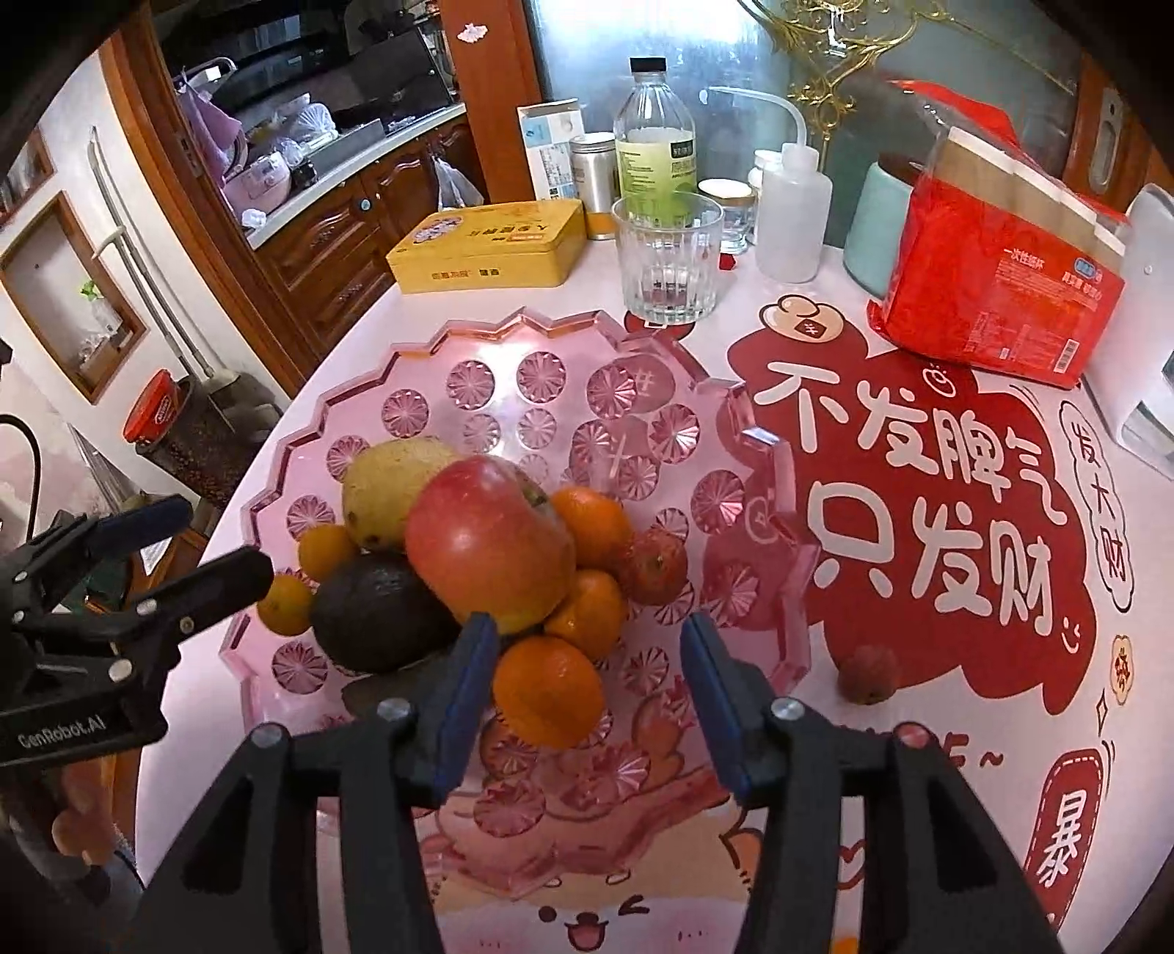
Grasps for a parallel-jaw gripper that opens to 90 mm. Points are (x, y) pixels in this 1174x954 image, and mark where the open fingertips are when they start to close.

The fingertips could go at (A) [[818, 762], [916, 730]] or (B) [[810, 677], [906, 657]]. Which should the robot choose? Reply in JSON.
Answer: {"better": "B", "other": "misses"}

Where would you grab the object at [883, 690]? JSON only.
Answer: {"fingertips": [[850, 630], [873, 724]]}

